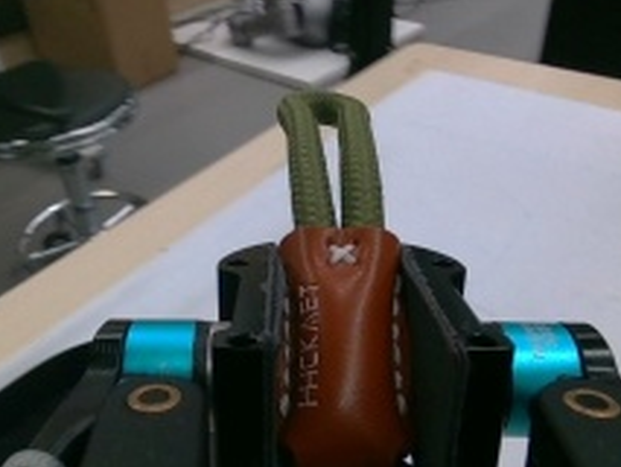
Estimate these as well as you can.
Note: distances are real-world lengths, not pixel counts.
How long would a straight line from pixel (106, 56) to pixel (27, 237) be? They're about 99.6 cm apart.
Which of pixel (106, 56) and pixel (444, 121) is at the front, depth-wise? The nearer one is pixel (444, 121).
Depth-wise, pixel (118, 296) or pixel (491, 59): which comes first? Pixel (118, 296) sits closer.
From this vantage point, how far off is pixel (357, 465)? Somewhere near 8.2 cm.
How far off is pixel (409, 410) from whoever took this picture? Close to 8.7 cm.
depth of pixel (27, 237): Around 140.1 cm.
